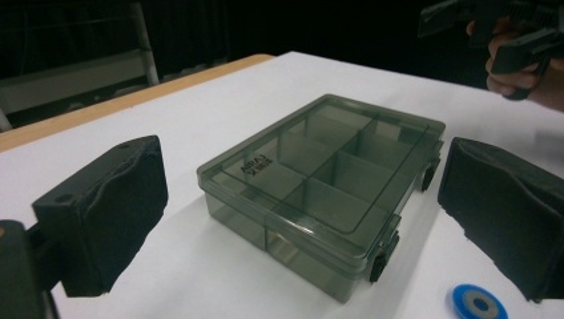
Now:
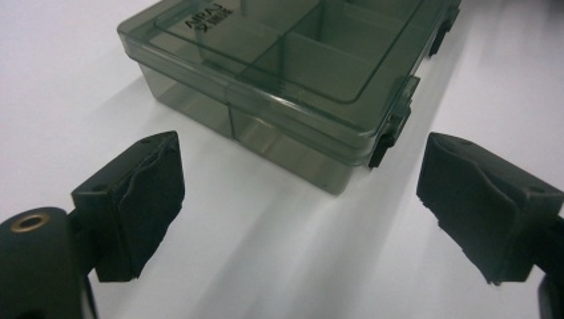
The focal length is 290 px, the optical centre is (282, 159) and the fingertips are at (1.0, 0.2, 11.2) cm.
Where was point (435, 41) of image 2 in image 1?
[425, 181]
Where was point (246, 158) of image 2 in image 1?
[273, 267]
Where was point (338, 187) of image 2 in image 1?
[344, 297]
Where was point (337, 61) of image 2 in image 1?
[342, 201]
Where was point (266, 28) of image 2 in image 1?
[295, 173]
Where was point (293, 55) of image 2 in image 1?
[312, 194]
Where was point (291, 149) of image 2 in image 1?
[308, 263]
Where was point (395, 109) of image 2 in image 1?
[385, 238]
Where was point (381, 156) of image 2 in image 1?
[378, 273]
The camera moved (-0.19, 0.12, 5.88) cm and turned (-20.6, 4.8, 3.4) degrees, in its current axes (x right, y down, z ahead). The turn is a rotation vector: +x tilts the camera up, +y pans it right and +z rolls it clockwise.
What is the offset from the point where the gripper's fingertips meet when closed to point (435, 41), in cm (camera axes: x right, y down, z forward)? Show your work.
Match in image 1: (425, 181)
Lens distortion: small
Without the rotation = (425, 181) rotated by (20.6, -4.8, -3.4) degrees = (399, 68)
Parallax in x = 399 - 435 = -36 px
Pixels from centre = 399 - 282 = 117 px
Depth = (focal length * move right - pixels from centre * move ahead) / parallax = (290 * (-0.19) - 117 * 5.88) / (-36) = (-55.1 - 687.96) / (-36) = -743.06 / (-36) = 20.6 cm
Right of the camera ≈ 11.0 cm
Down from the camera ≈ -8.5 cm
Offset = (right, down, depth) - fingertips = (11.0, -8.5, 20.6) - (1.0, 0.2, 11.2) = (10.0, -8.7, 9.4) cm
Is that point where the fingertips would close? no
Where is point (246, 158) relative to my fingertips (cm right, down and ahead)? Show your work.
Match in image 1: (273, 267)
Lens distortion: small
Without the rotation = (273, 267) rotated by (20.6, -4.8, -3.4) degrees = (253, 159)
Parallax in x = 253 - 246 = 7 px, too small to triangulate
Depth by eye ≈ 15.5 cm
Right of the camera = (x - centre x) * depth / focal length = (246 - 282) * 15.5 / 290 = -1.9 cm
Down from the camera = (y - centre y) * depth / focal length = (158 - 159) * 15.5 / 290 = -0.1 cm
Offset = (right, down, depth) - fingertips = (-1.9, -0.1, 15.5) - (1.0, 0.2, 11.2) = (-2.9, -0.3, 4.3) cm
Is that point where the fingertips would close? no
